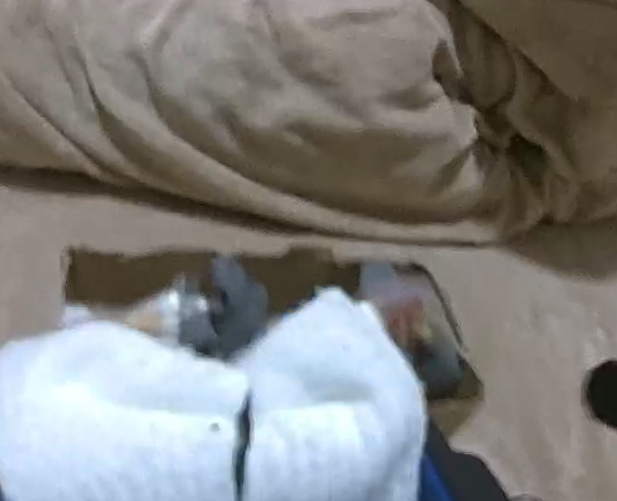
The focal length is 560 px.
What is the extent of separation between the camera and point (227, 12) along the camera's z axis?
46.4 centimetres

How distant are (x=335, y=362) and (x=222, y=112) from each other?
38.7cm

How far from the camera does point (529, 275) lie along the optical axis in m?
0.560

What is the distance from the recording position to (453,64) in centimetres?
50.1

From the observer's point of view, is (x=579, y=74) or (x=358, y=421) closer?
(x=358, y=421)

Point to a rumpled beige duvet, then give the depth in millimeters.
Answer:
(226, 59), 450 millimeters

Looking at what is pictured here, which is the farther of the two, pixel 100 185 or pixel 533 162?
pixel 533 162

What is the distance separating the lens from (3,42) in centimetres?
40.9

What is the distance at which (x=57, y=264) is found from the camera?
0.401 m

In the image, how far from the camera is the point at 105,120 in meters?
0.441

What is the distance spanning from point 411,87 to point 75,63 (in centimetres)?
29.0

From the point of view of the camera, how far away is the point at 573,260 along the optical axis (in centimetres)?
60.9

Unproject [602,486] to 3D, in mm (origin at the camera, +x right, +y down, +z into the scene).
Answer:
(241, 181, 370)

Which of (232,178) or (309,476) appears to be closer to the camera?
(309,476)

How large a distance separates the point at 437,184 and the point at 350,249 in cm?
10.7

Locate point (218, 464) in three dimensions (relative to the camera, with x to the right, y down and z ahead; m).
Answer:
(-0.014, 0.034, 0.083)

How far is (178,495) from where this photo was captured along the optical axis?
0.080 m

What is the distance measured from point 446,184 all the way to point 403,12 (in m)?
0.169
